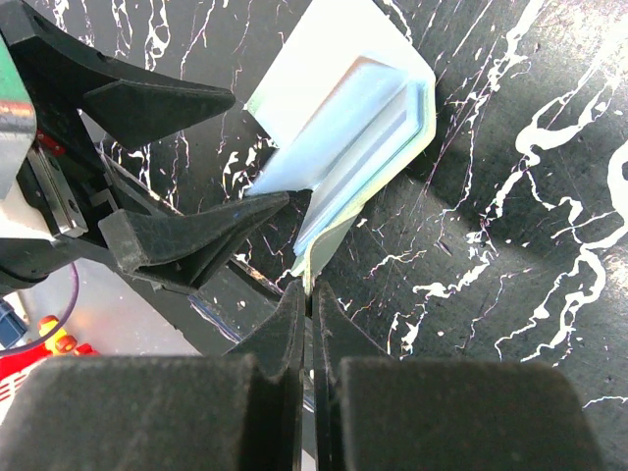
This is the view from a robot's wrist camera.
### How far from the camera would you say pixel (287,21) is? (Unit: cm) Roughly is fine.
24 cm

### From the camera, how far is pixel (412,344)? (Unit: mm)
258 mm

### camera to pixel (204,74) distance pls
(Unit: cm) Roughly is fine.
29 cm

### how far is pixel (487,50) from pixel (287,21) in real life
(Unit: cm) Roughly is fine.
12 cm

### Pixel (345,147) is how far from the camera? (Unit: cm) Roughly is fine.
23 cm

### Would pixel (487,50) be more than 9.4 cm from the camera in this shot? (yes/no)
Yes

